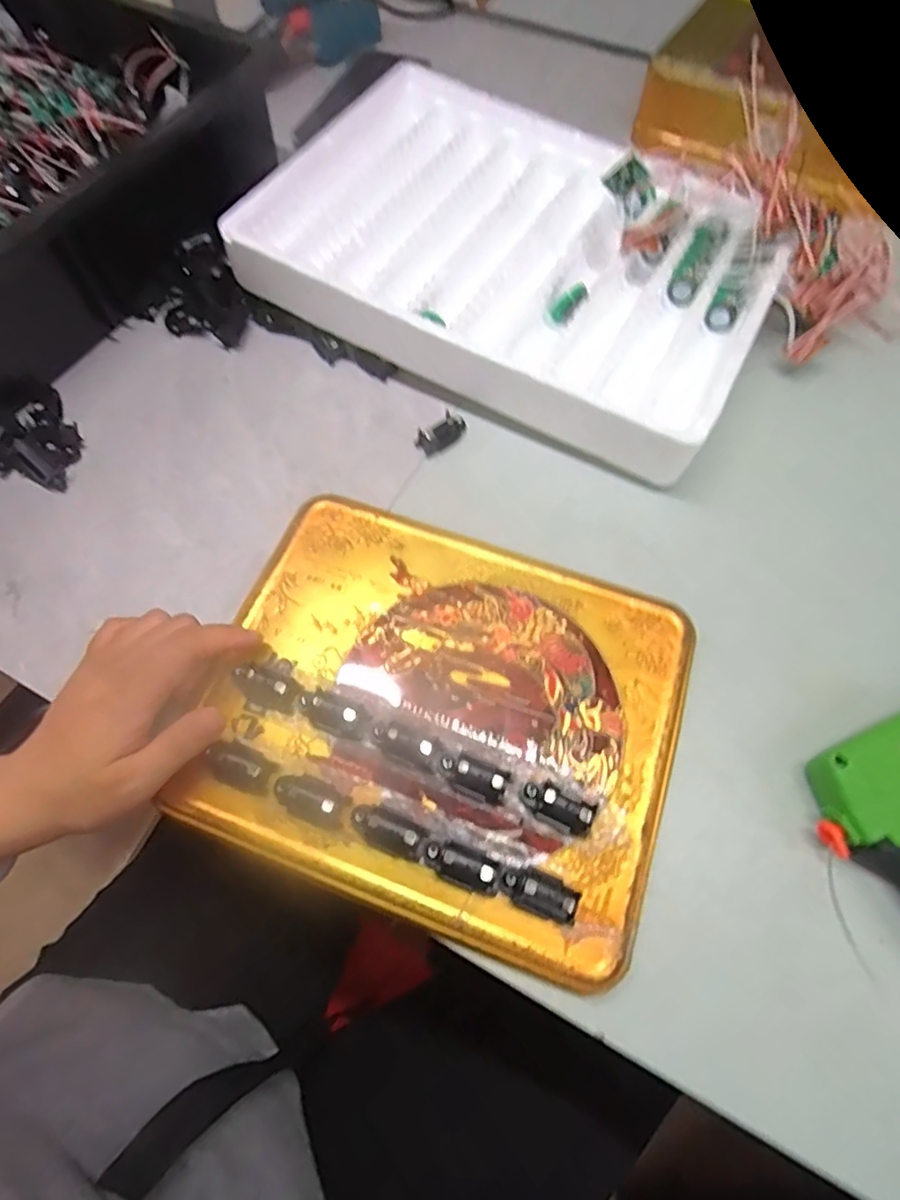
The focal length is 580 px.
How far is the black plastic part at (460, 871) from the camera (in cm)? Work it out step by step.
Endpoints: (423, 851), (497, 882)
True size ~ 3.7 cm
Size in the image = sqrt((497 - 423)**2 + (882 - 851)**2) = 80 px
Depth = focal length * true size / size in the image = 580 * 3.7 / 80 = 26.8 cm
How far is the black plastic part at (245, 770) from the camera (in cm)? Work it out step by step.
Endpoints: (206, 752), (269, 780)
True size ~ 3.3 cm
Size in the image = sqrt((269 - 206)**2 + (780 - 752)**2) = 69 px
Depth = focal length * true size / size in the image = 580 * 3.3 / 69 = 27.7 cm
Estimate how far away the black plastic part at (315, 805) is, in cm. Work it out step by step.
Endpoints: (274, 785), (344, 813)
True size ~ 3.5 cm
Size in the image = sqrt((344 - 274)**2 + (813 - 785)**2) = 75 px
Depth = focal length * true size / size in the image = 580 * 3.5 / 75 = 27.1 cm
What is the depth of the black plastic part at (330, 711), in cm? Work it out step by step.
Endpoints: (300, 701), (366, 727)
True size ~ 3.6 cm
Size in the image = sqrt((366 - 300)**2 + (727 - 701)**2) = 71 px
Depth = focal length * true size / size in the image = 580 * 3.6 / 71 = 29.4 cm
